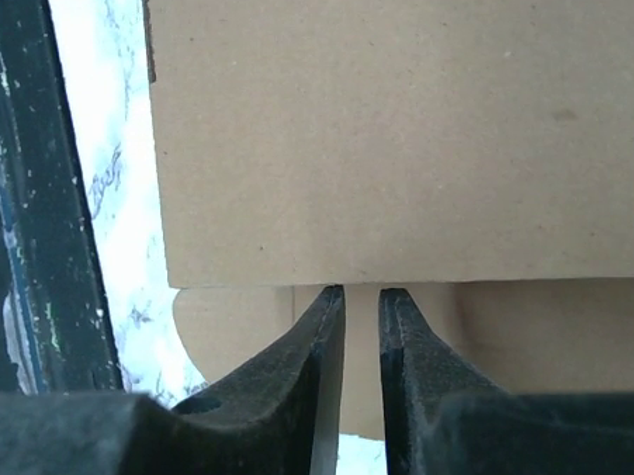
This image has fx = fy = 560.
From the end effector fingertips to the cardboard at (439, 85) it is 60 millimeters.
